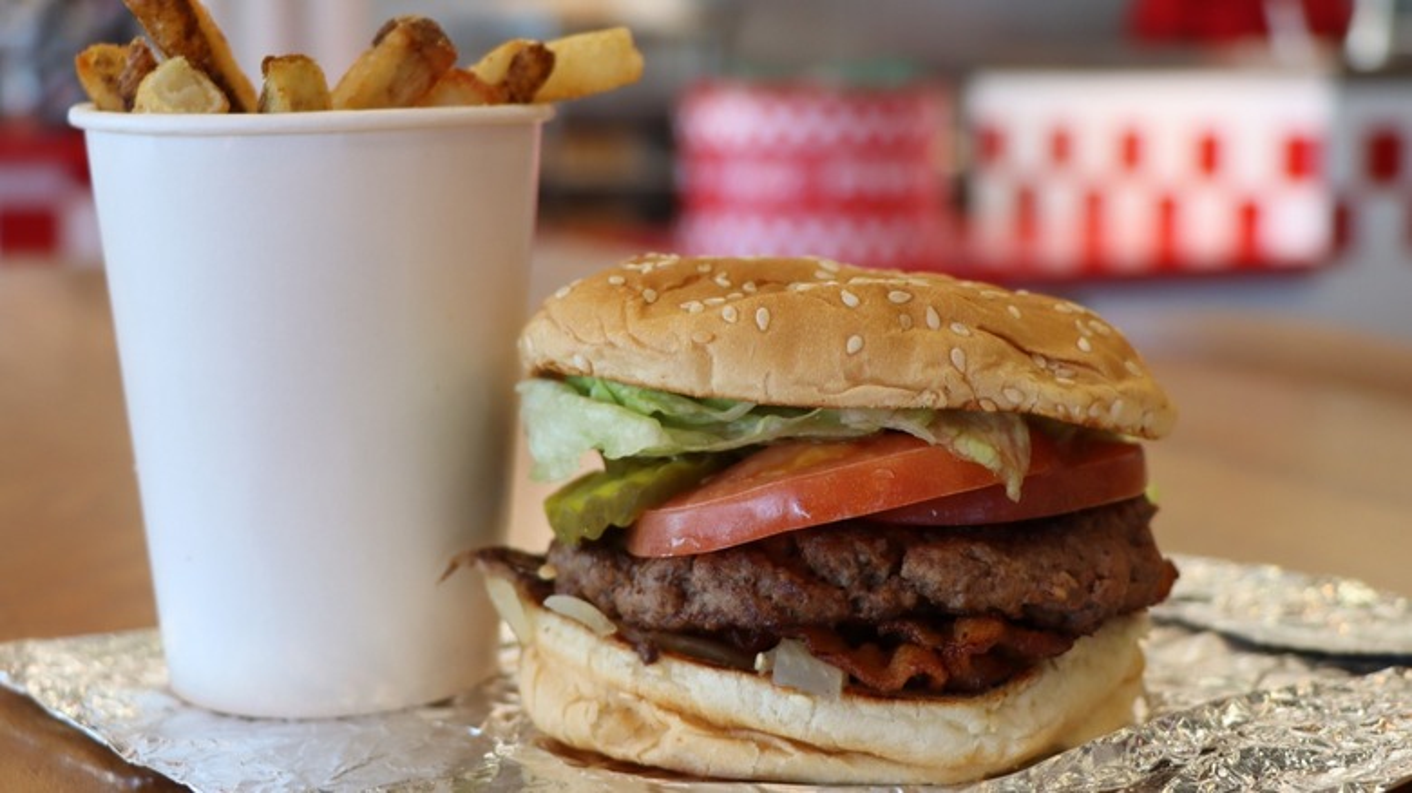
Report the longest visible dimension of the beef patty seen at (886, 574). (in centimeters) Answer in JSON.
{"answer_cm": 10.4}

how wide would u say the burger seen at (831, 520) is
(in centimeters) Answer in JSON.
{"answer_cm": 11.3}

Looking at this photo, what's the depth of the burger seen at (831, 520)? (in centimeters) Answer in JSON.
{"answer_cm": 42.9}

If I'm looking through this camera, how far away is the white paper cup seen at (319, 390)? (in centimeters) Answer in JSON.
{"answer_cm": 45.1}

